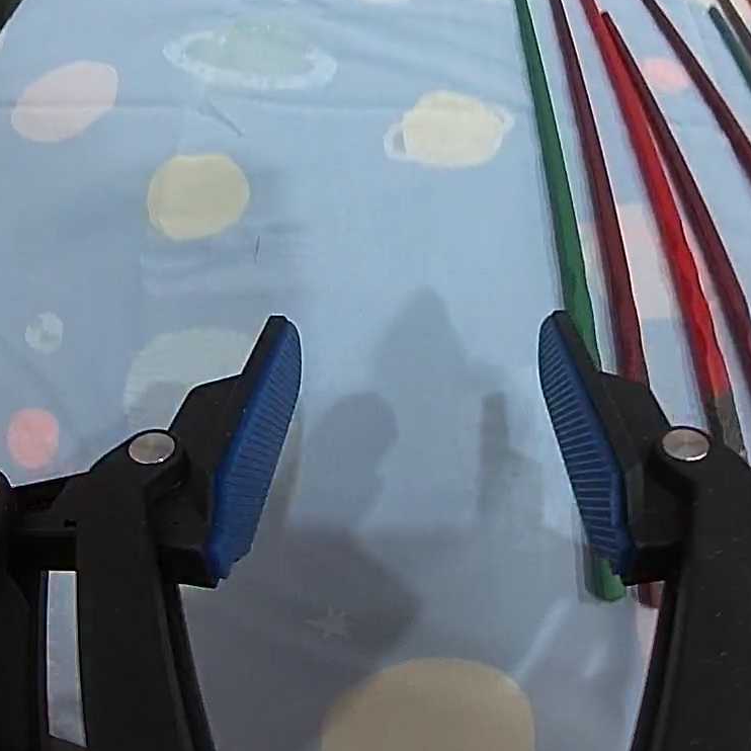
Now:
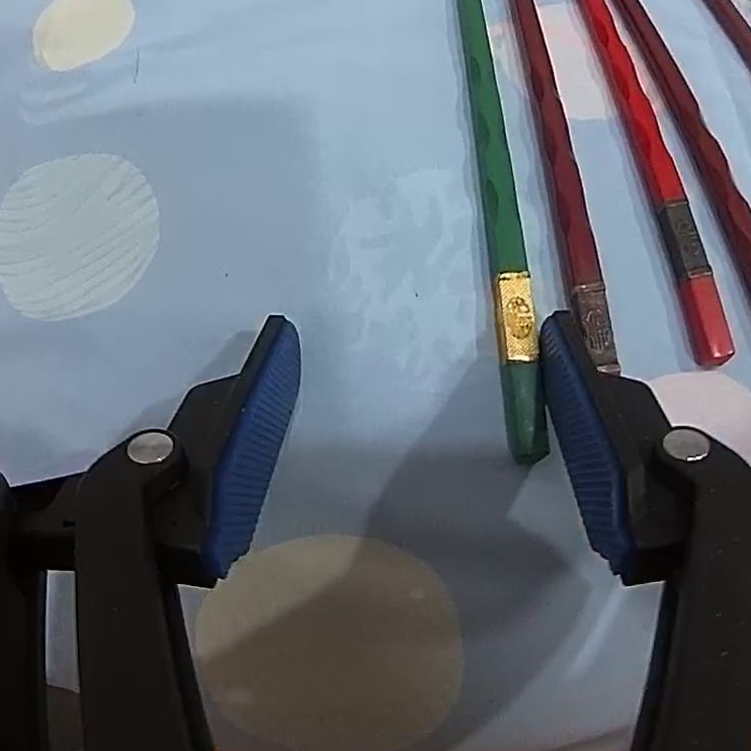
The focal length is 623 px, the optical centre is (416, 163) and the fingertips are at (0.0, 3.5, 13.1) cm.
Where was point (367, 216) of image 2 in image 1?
[472, 407]
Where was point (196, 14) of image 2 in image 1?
[311, 198]
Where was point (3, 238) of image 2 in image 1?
[136, 401]
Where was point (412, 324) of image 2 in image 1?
[509, 501]
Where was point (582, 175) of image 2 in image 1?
[649, 374]
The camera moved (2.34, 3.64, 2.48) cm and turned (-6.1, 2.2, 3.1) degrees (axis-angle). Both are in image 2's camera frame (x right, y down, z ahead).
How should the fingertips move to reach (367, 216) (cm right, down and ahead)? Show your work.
Match in image 1: (472, 407)
Lens distortion: too large to triangulate
Depth by eye: about 14.1 cm
Right of the camera = (x - centre x) * depth / focal length = (367 - 416) * 14.1 / 623 = -1.1 cm
Down from the camera = (y - centre y) * depth / focal length = (216 - 163) * 14.1 / 623 = 1.2 cm
Offset = (right, down, depth) - fingertips = (-1.1, 1.2, 14.1) - (0.0, 3.5, 13.1) = (-1.1, -2.3, 1.0) cm
Between the fingers? no
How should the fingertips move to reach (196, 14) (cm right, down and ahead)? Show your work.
Match in image 1: (311, 198)
Lens distortion: too large to triangulate
Depth by eye: about 17.3 cm
Right of the camera: about -6.5 cm
Down from the camera: about -4.4 cm
Offset = (right, down, depth) - fingertips = (-6.5, -4.4, 17.3) - (0.0, 3.5, 13.1) = (-6.5, -7.9, 4.2) cm
Between the fingers? no
